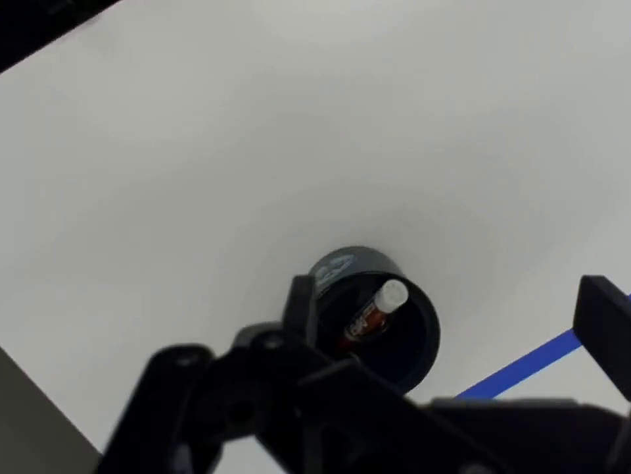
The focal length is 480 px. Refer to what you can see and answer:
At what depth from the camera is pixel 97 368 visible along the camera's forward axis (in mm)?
440

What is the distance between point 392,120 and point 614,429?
34.4cm

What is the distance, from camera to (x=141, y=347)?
43.8 cm

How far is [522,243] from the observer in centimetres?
43.7

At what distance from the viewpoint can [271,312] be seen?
438mm

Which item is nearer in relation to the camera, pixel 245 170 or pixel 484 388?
pixel 245 170

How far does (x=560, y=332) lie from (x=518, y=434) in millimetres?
437

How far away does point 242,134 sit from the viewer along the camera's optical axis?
39.7 cm

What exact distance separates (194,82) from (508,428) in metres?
0.36

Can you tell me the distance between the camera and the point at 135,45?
0.38 m

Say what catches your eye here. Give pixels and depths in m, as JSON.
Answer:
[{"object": "mug", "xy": [361, 261], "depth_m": 0.374}, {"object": "marker", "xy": [373, 316], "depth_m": 0.348}]

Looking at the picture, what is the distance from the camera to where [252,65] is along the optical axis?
0.38m

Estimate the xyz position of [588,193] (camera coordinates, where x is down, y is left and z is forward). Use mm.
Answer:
(-40, -252, 428)

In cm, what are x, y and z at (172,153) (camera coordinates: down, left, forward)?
(-6.7, 11.4, 39.8)

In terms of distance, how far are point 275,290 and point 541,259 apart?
0.825 feet

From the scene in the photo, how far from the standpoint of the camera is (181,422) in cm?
9.0

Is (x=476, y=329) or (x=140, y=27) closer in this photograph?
(x=140, y=27)

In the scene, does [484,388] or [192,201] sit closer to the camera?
[192,201]
